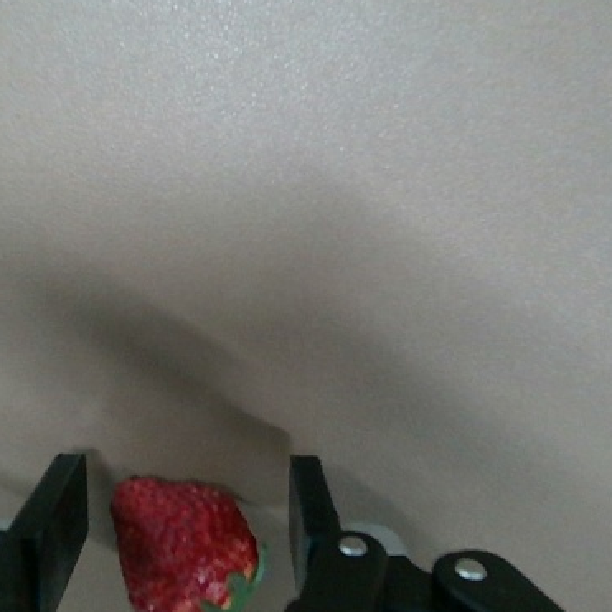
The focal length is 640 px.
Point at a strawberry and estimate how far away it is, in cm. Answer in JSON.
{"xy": [190, 558], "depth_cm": 14.2}
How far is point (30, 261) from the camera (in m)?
0.149
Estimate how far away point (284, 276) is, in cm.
14.8
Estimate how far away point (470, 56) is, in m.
0.140
